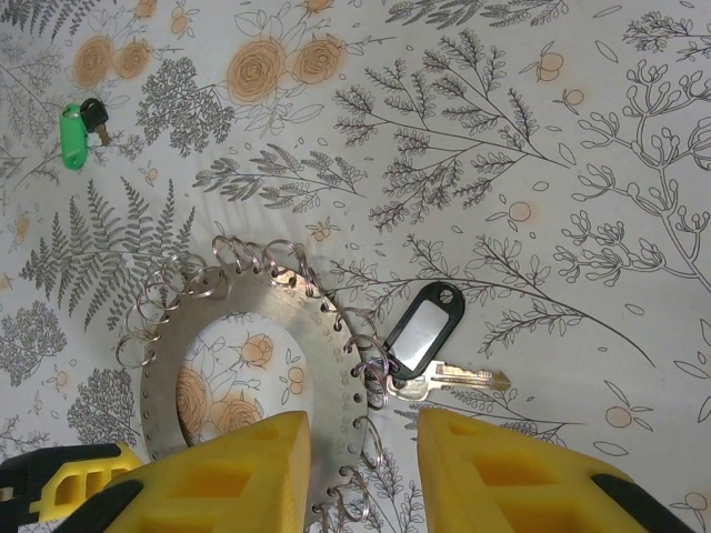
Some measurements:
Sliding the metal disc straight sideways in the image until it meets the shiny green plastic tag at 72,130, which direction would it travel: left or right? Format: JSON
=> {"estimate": "left"}
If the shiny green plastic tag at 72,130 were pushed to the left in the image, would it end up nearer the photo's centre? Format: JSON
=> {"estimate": "no"}
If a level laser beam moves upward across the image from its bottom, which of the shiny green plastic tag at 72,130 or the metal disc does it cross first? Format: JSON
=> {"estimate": "the metal disc"}
